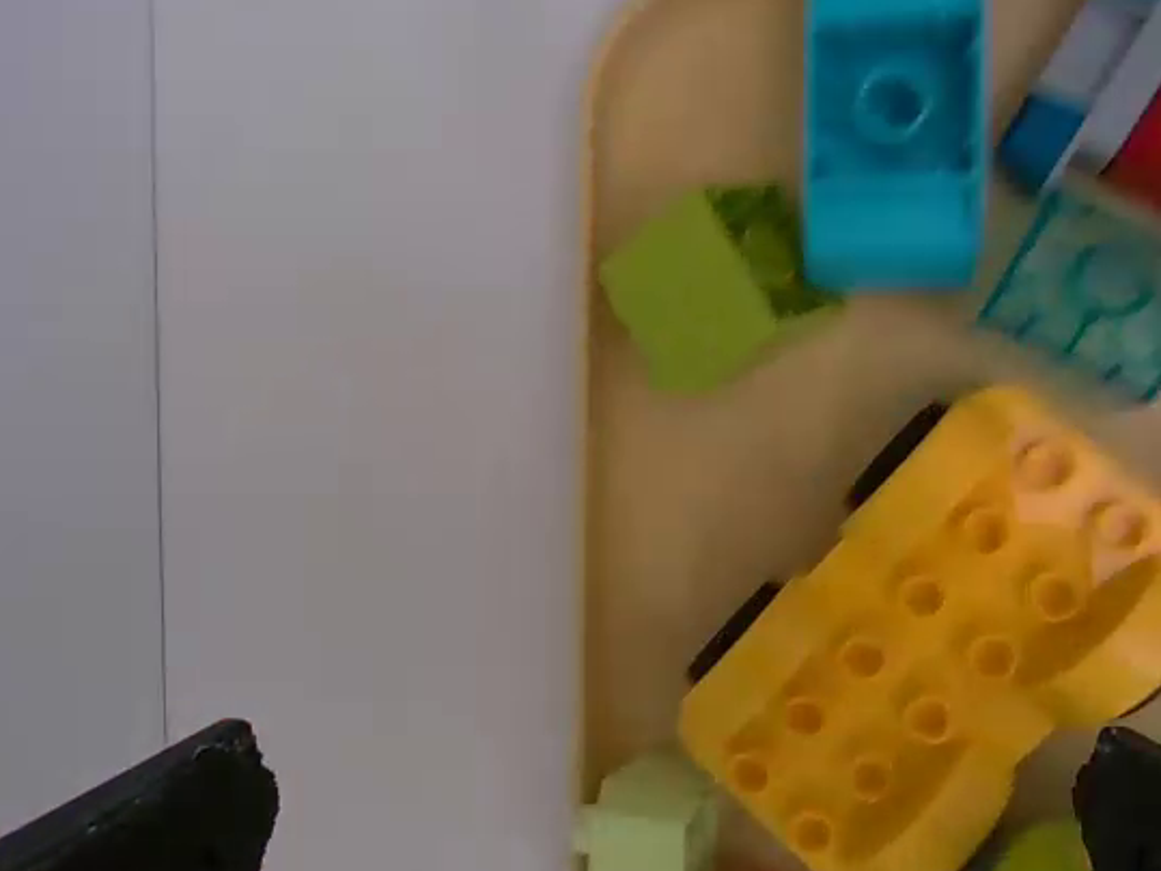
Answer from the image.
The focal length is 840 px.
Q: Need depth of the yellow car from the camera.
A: 0.160 m
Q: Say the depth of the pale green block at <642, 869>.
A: 0.169 m
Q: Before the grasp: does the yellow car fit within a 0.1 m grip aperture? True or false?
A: True
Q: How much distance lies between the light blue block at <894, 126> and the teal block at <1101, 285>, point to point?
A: 0.049 m
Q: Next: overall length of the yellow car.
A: 0.098 m
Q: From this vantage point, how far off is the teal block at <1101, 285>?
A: 0.153 m
